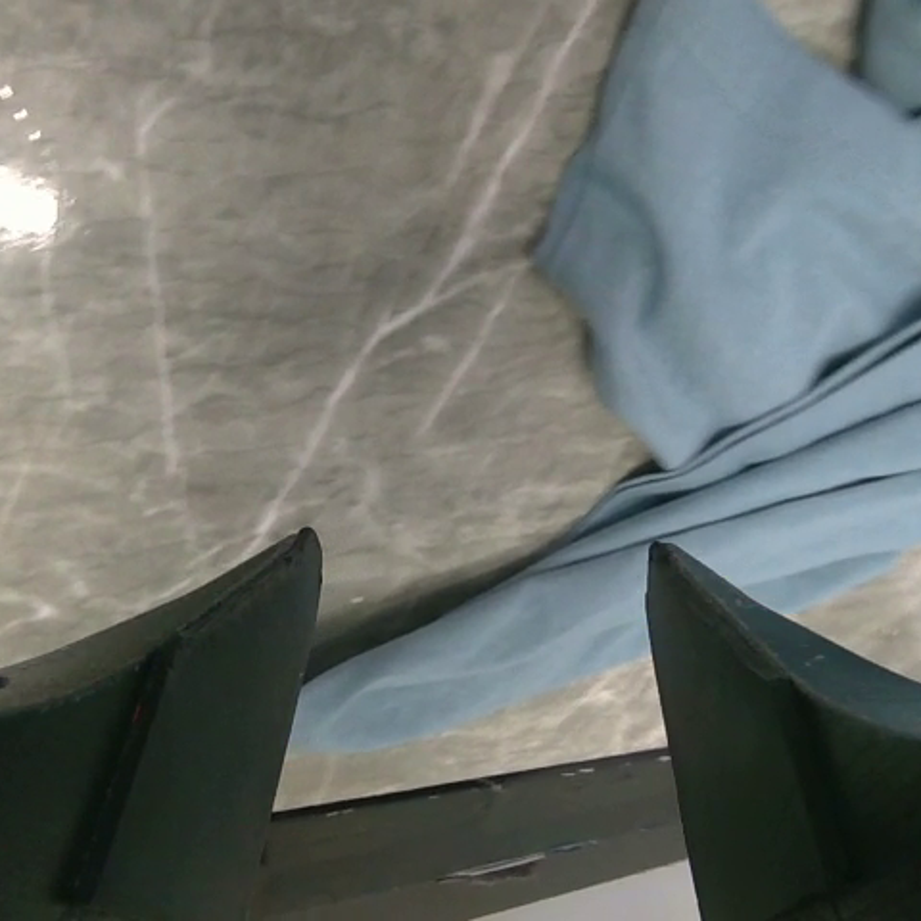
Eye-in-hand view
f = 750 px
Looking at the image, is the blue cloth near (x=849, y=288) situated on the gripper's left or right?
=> Right
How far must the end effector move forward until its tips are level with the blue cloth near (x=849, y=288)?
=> Roughly 0.104 metres
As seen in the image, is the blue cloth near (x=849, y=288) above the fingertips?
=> Yes
